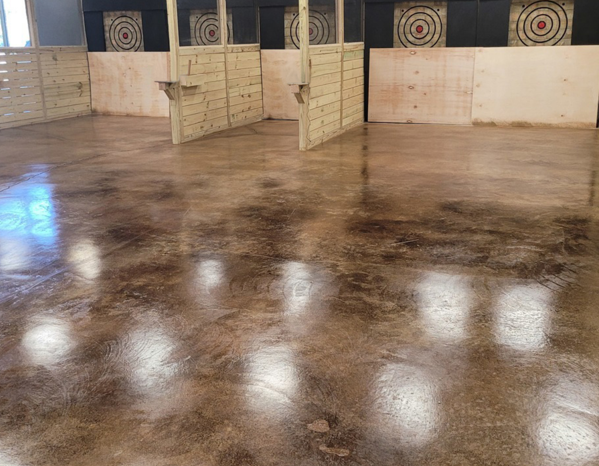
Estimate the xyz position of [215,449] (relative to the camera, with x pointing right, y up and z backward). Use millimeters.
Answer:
(-276, -712, -2112)

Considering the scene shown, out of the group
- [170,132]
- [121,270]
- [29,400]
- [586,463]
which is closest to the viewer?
[586,463]

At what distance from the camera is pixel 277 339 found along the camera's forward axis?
2.87 m

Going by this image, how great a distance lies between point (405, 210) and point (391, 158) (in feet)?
7.00

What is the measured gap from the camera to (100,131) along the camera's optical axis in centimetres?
947

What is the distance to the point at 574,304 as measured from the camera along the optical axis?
10.5 ft

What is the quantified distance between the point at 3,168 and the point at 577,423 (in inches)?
248

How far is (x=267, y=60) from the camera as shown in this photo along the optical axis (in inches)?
414

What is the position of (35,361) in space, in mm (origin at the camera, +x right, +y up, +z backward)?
(-1127, -546, -2708)

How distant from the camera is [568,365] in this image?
8.62 ft

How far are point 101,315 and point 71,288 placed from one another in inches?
17.8

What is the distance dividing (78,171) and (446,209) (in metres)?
3.82

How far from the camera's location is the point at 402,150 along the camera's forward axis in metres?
7.44

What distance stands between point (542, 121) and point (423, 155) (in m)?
2.93

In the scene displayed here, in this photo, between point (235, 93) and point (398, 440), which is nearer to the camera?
point (398, 440)

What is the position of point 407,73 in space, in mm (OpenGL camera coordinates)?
(1634, 2420, -9585)

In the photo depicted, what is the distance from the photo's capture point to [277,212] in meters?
4.92

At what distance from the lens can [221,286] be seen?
348 cm

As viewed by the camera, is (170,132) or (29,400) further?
(170,132)

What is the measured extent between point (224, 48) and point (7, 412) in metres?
7.66

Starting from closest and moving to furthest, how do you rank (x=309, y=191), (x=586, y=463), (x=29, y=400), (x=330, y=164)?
(x=586, y=463) → (x=29, y=400) → (x=309, y=191) → (x=330, y=164)

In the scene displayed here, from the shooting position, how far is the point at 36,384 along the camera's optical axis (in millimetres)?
2522
